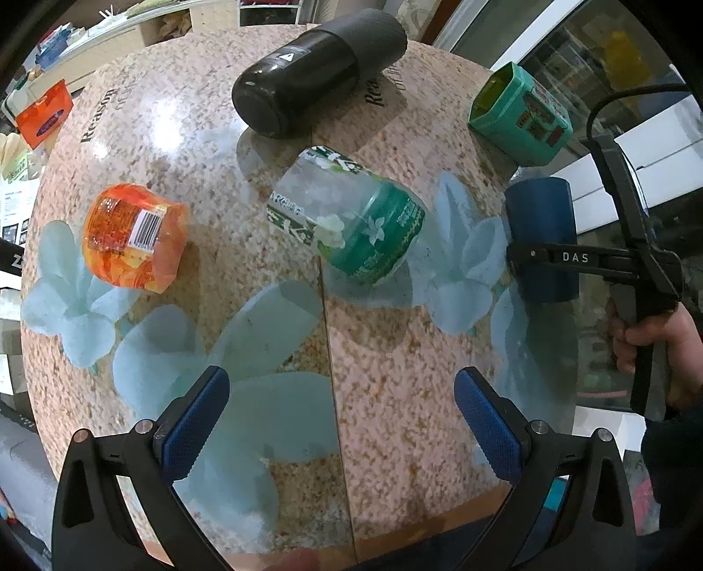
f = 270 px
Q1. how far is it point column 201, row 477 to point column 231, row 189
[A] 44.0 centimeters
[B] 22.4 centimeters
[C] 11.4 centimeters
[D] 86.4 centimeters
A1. [B]

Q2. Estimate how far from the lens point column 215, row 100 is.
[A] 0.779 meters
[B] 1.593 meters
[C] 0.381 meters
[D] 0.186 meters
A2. [D]

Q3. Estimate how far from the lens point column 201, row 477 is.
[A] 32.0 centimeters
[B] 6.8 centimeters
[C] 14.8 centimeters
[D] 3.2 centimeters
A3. [C]

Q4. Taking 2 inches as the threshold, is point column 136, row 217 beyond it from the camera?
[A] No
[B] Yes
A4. [B]

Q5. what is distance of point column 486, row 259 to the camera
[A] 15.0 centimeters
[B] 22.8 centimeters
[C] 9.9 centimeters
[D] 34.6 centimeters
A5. [B]

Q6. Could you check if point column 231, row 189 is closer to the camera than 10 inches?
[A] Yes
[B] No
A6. [A]

